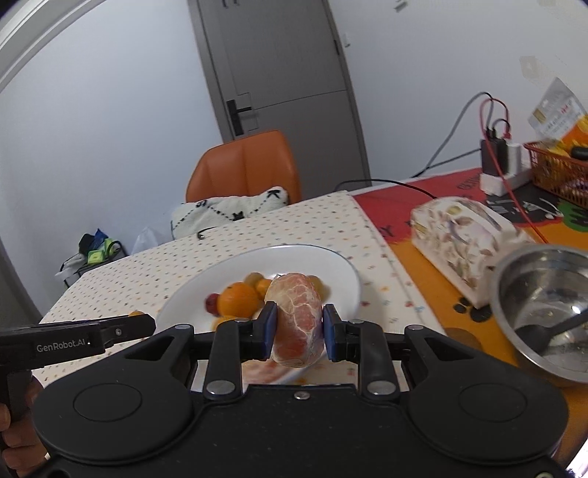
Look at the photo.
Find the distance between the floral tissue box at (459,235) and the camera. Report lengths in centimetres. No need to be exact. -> About 22cm.
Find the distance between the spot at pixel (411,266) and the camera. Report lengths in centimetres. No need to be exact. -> About 30cm.
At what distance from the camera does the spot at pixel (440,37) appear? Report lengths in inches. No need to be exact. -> About 24in.
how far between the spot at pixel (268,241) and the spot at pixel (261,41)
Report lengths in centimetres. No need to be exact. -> About 154cm.
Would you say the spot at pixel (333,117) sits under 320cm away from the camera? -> Yes.
